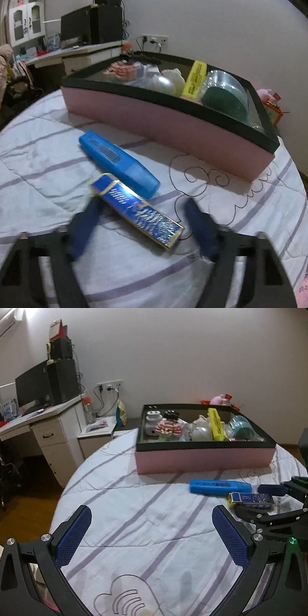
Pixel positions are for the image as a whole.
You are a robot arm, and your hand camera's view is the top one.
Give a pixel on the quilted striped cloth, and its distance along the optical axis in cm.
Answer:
(33, 166), 12.0 cm

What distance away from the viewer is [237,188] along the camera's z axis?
12.8cm

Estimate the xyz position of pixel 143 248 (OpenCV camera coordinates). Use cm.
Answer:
(-0.6, 6.7, 8.9)

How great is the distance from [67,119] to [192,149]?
0.568ft

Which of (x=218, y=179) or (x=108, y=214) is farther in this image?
(x=218, y=179)

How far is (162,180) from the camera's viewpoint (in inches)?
5.08

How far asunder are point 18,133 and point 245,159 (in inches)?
11.99

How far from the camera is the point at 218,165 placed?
14.3 centimetres

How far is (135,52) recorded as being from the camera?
291 mm

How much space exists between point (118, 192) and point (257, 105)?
222 millimetres

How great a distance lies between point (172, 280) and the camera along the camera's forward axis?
73mm

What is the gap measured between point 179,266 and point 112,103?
16.7 centimetres

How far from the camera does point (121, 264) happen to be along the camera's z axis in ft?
0.257

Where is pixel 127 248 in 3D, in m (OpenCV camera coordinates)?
(-0.018, 0.067, 0.087)

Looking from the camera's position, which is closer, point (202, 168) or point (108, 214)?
point (108, 214)

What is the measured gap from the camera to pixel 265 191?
126 mm

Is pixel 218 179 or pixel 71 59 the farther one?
pixel 71 59

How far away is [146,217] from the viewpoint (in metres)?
0.094

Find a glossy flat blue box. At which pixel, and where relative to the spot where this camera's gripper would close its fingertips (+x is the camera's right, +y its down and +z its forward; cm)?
[137, 211], offset (-0.1, -0.4, -3.0)
